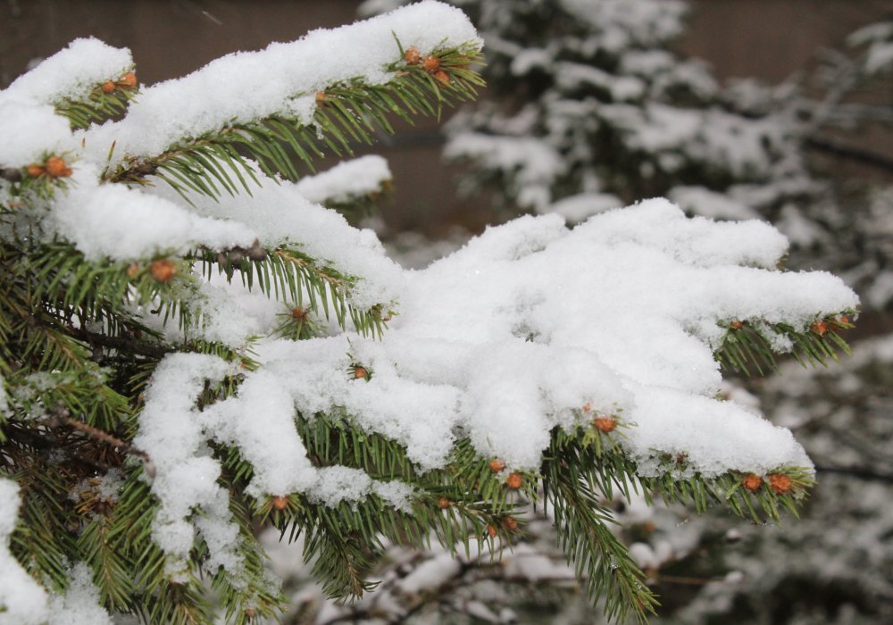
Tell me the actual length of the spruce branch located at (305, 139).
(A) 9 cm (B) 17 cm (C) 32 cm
B
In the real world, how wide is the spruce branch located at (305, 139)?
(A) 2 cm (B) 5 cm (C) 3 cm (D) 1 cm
C
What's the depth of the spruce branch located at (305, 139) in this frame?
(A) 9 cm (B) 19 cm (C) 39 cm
C
